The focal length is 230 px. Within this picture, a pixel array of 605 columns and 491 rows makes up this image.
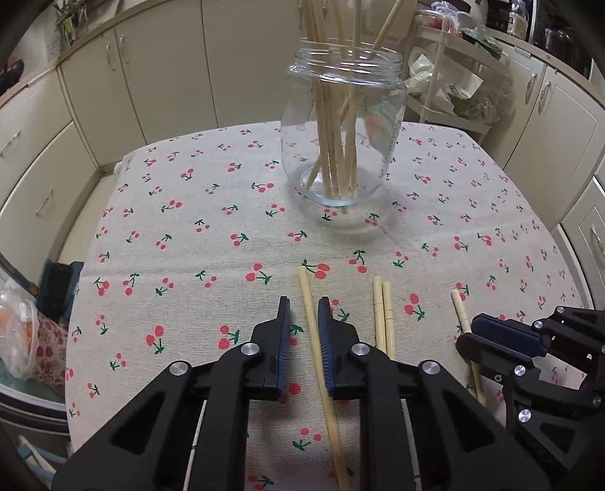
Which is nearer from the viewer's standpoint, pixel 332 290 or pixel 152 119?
pixel 332 290

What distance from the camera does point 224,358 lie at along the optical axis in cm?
7.3

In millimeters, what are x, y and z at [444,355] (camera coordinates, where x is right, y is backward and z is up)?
(88, -111, -67)

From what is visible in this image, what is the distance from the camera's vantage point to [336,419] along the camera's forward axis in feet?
0.308

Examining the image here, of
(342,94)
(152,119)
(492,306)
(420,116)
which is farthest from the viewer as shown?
(152,119)

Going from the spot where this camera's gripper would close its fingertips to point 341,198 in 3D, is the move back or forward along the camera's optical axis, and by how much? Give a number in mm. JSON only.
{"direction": "forward", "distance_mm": 41}

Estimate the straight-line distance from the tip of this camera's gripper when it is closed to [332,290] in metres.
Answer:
0.023

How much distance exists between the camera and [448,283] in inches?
5.54

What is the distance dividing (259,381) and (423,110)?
81.5 cm

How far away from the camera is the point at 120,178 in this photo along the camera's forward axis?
0.658 feet

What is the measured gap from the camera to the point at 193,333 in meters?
0.118

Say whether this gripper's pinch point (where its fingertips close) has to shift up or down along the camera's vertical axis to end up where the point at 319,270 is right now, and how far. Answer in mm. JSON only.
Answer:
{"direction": "up", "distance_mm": 19}

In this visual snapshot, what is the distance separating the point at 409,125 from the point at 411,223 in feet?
0.628

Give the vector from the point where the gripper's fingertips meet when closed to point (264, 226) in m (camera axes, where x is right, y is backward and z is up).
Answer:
(-0.026, -0.035, 0.049)

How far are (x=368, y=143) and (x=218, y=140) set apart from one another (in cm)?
17.9

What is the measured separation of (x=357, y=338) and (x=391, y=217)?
11.6cm

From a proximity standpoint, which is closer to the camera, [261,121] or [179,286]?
[179,286]

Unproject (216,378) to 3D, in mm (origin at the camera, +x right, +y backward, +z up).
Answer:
(-27, -63, -43)

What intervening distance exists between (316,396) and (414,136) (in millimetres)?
303

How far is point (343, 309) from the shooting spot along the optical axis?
0.131 meters

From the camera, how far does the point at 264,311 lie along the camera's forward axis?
0.129 meters

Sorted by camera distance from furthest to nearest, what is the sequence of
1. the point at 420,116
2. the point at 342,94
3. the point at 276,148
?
1. the point at 420,116
2. the point at 276,148
3. the point at 342,94

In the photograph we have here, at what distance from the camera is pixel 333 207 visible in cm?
18.0

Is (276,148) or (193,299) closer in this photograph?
(193,299)

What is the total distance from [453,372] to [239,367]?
125 millimetres

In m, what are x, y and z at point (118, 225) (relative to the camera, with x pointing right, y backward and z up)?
(-0.162, -0.160, 0.018)

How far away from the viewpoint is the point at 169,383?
5.7cm
